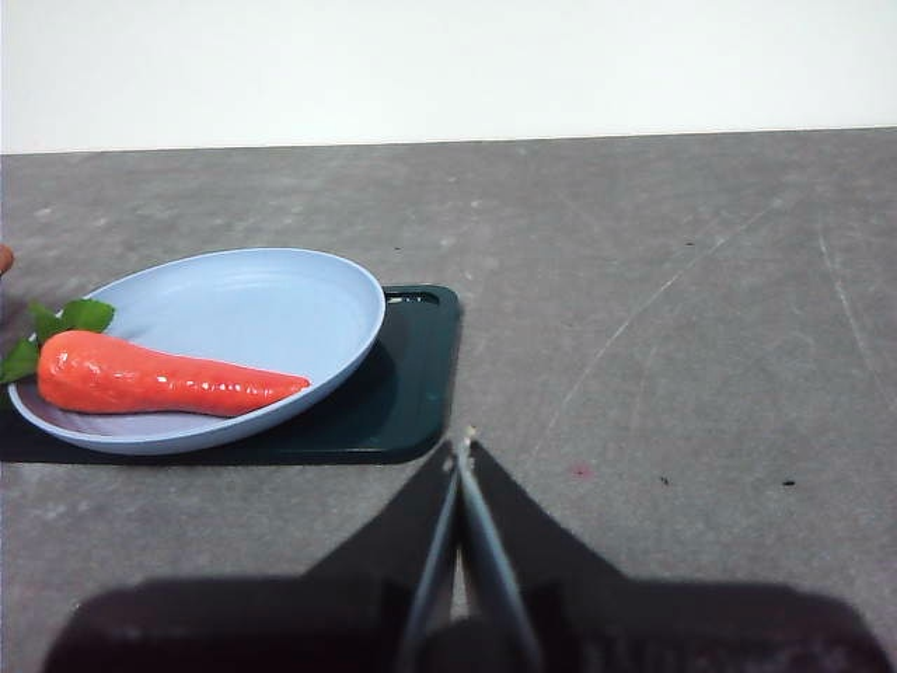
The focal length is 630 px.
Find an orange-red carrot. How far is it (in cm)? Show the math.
Pixel: (161, 389)
Edge pixels: (38, 364), (276, 402)
Size in the image = √((276 − 38)² + (402 − 364)²) = 241 px
True size ≈ 11.9 cm
Depth = focal length × true size ÷ size in the image = 630 × 11.9 ÷ 241 = 31.1 cm
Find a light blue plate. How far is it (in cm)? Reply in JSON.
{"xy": [268, 300], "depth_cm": 41.5}
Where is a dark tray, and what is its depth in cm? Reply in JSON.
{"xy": [408, 380], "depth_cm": 34.4}
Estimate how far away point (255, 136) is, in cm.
75.8
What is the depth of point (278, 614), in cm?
5.4
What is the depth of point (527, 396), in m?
0.34
